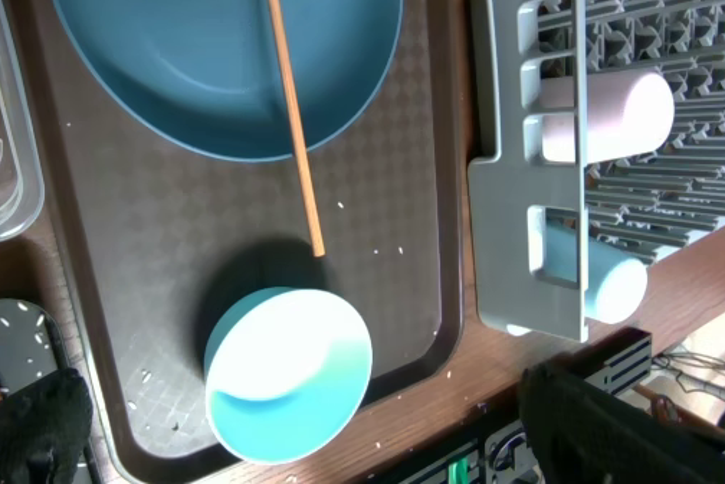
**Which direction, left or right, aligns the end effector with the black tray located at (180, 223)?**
Left!

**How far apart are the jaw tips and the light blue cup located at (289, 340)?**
Looks like 10.1 inches.

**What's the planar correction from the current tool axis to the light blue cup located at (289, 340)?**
The gripper should go 0.3 inches to the left and 6.2 inches down.

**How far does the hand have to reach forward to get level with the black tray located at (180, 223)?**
7.9 inches more.

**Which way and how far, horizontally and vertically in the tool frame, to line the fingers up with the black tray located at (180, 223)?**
The sideways and vertical offset from the gripper's axis to the black tray located at (180, 223) is 3.0 inches to the left and 2.3 inches down.

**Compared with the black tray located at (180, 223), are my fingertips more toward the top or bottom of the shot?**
The fingertips are closer to the bottom edge than the black tray located at (180, 223).

